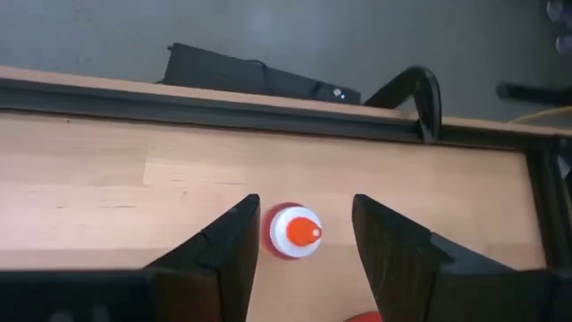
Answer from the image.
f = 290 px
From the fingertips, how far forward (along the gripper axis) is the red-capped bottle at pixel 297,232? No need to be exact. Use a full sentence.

Along where the gripper points, the separation between its tips and the red-capped bottle at pixel 297,232 is 3 cm.

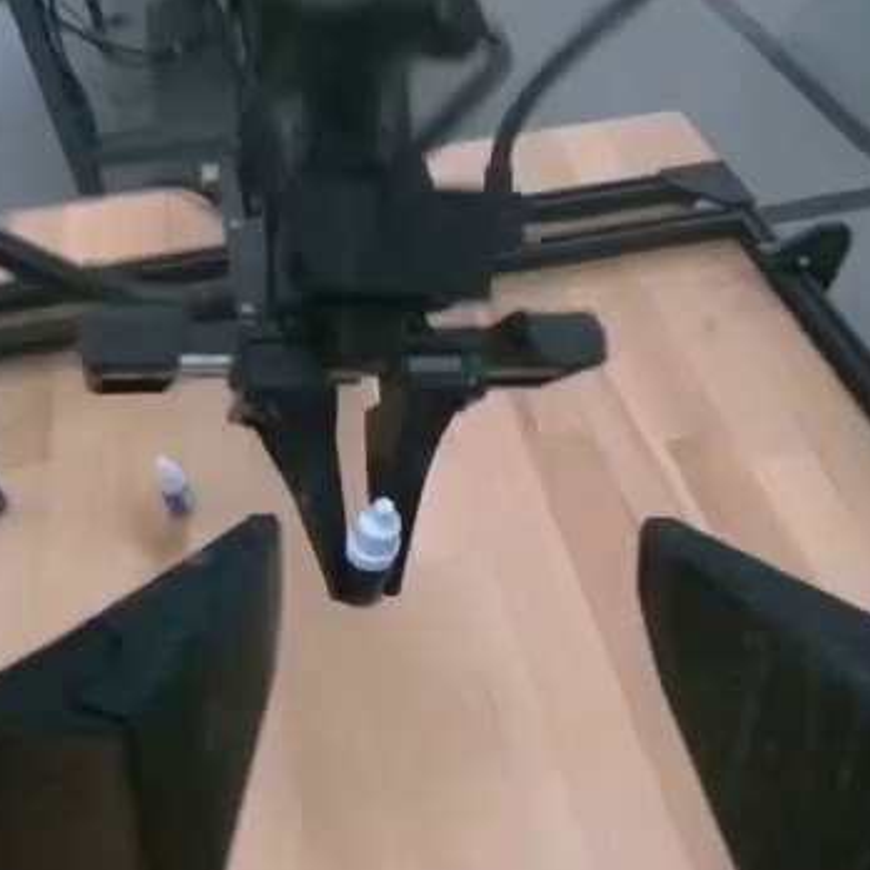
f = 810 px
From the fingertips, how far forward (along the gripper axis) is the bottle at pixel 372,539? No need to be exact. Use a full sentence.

Along where the gripper points, the separation between its tips and the bottle at pixel 372,539 is 13 cm.

